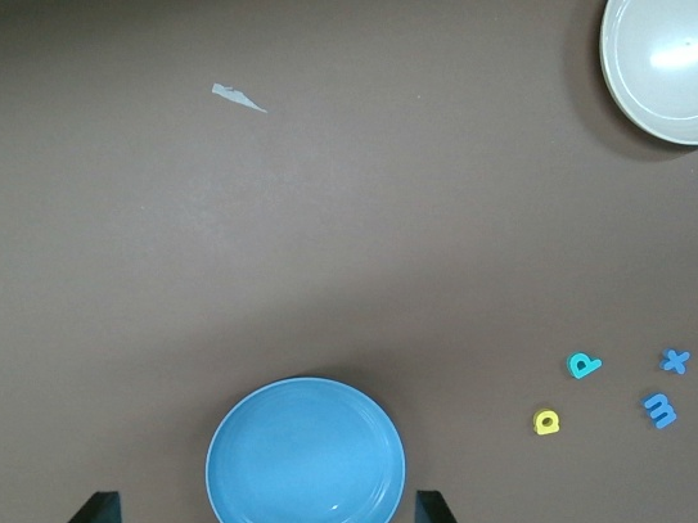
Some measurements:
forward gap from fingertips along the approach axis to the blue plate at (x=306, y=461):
33.6cm
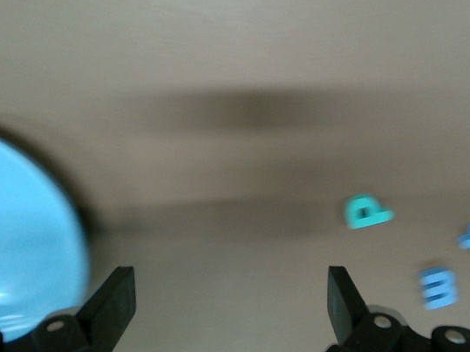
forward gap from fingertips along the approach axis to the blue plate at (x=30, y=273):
9.2cm
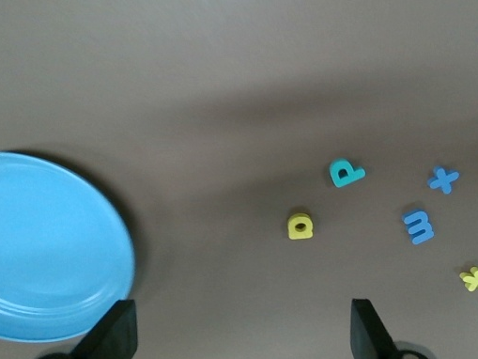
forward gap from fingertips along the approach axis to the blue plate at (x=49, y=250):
18.3cm
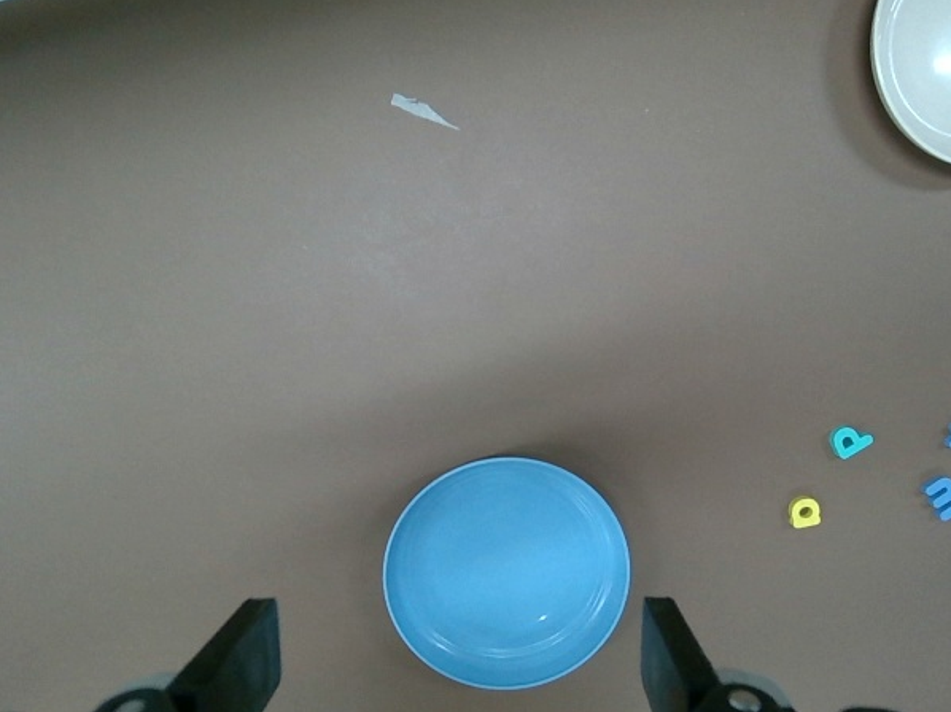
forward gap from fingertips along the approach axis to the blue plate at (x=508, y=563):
33.6cm
